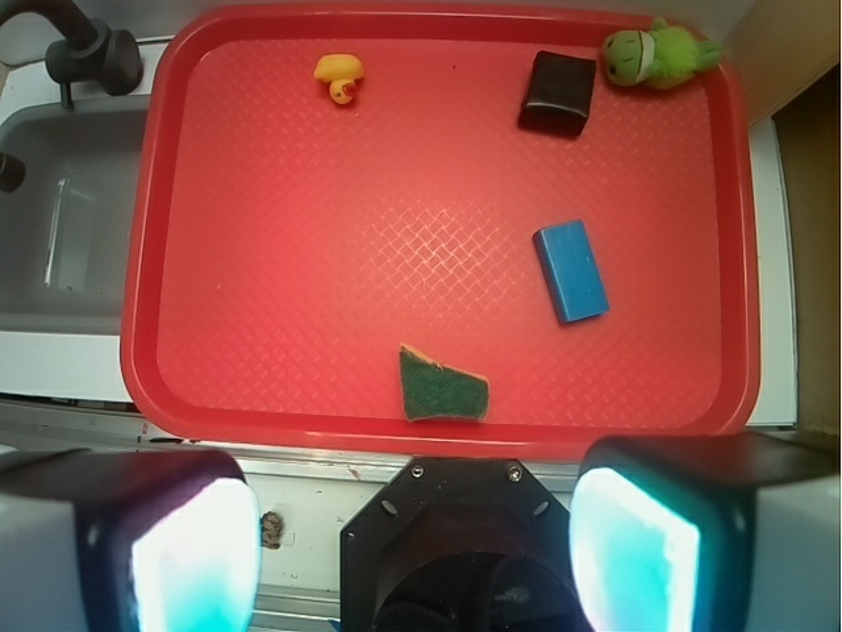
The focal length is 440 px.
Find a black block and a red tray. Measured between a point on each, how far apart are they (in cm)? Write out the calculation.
Black block: pixel (555, 94), depth ≈ 28.7 cm
Red tray: pixel (330, 263), depth ≈ 30.1 cm
Difference across the image ≈ 19.2 cm
Depth difference = 30.1 − 28.7 = 1.4 cm
Straight-line distance = √(difference across the image² + depth difference²) = √(19.2² + 1.4²) = 19.3 cm
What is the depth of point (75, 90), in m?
0.33
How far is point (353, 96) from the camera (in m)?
0.31
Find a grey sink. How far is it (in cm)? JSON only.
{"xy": [67, 224], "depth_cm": 31.5}
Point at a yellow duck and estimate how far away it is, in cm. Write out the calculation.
Position in the image: (341, 78)
Edge pixels: (315, 66), (355, 84)
Size in pixels = √((355 − 315)² + (84 − 66)²) = 44 px
True size ≈ 3.0 cm
Depth = focal length × true size ÷ size in pixels = 440 × 3.0 ÷ 44 = 30.0 cm
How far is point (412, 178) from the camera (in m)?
0.30
